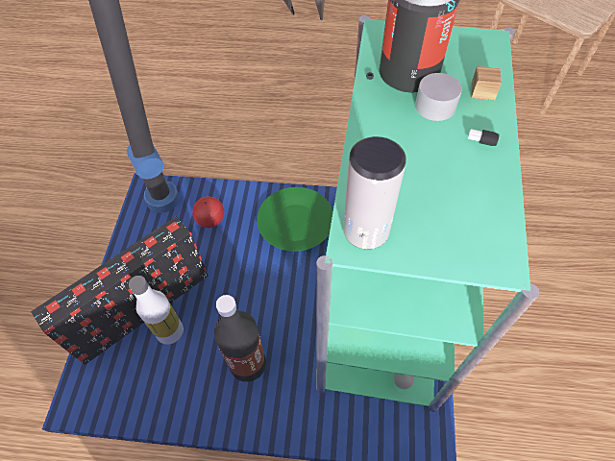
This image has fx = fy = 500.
<question>Find the depth of the bottle at column 156, row 311. Give it in millimetres. Reply in plain English.</question>
<answer>Depth: 936 mm.</answer>
<question>Say the depth of the spot at column 154, row 401. Give it in millimetres. Reply in plain English.</question>
<answer>Somewhere near 995 mm.</answer>
<question>What's the camera's distance to the spot at column 503, row 330? Give it in millimetres. Reply in plain English.</question>
<answer>About 611 mm.</answer>
<question>Say which is nearer to the lens: the plate at column 295, row 219 or the can at column 372, row 190. Reply in plain English.</question>
<answer>Looks like the can.</answer>
<question>the depth at the ball at column 404, row 380? Give it in millimetres. Reply in plain English.</question>
<answer>Looks like 968 mm.</answer>
<question>How far back from the lens is the spot at column 151, row 316? Give it in millimetres. Reply in plain English.</question>
<answer>That's 938 mm.</answer>
<question>camera to the spot at column 552, row 174 distance pls
Give it in millimetres. Reply in plain English.</question>
<answer>The spot at column 552, row 174 sits about 2272 mm away.</answer>
<question>What distance is the spot at column 448, row 128 from the camera at? Give it in millimetres. Reply in plain English.</question>
<answer>Approximately 664 mm.</answer>
